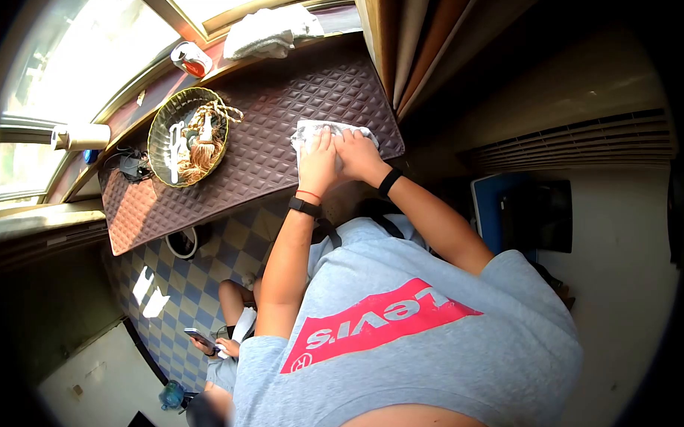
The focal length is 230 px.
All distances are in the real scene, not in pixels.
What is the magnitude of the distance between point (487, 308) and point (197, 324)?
218.6 centimetres

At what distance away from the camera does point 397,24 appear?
21.3 cm

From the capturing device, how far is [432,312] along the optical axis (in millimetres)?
222

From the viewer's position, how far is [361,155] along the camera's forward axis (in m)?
0.47

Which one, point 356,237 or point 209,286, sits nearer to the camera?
point 356,237

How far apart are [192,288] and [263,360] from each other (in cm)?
175.7

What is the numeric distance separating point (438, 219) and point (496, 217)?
681 millimetres

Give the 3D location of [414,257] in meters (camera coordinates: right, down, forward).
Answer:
(0.128, 0.078, 0.384)

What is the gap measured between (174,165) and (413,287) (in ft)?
1.97

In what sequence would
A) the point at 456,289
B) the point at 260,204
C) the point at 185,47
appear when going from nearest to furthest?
the point at 456,289
the point at 185,47
the point at 260,204

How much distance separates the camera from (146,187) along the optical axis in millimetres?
533

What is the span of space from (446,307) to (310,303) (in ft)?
0.73

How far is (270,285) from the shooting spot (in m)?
0.39

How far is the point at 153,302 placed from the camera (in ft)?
5.04

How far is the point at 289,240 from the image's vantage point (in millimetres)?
416

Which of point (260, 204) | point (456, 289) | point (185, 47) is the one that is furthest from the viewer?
point (260, 204)

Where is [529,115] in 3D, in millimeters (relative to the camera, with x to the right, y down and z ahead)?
(499, -258, 410)

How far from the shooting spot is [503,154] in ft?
1.93

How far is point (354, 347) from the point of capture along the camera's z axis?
22.3 centimetres

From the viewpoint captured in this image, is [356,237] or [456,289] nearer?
[456,289]

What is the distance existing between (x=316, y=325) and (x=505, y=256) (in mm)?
285

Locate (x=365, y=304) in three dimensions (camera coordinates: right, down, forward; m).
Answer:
(0.033, 0.125, 0.296)
